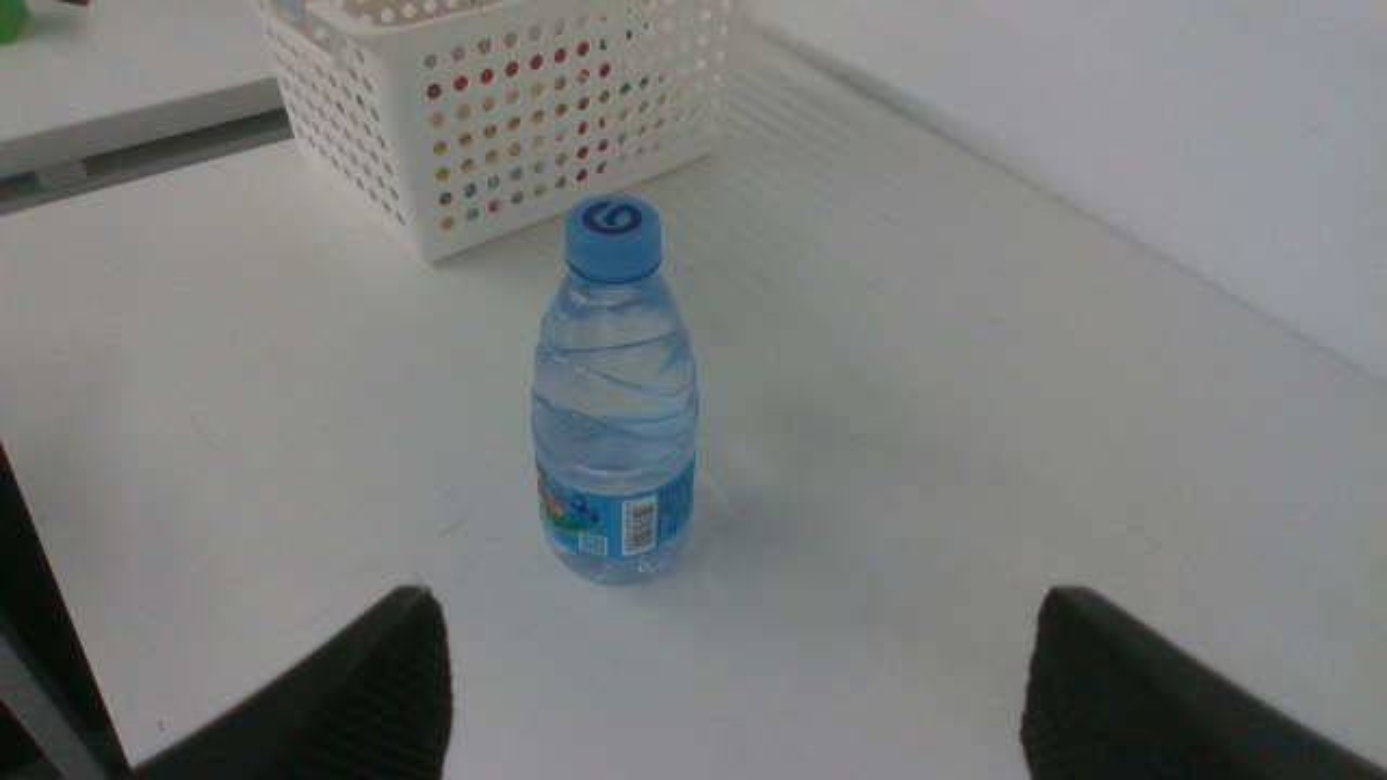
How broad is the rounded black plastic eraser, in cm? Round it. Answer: I can't spot any rounded black plastic eraser.
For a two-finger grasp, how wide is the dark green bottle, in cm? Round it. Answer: I can't find the dark green bottle in this picture.
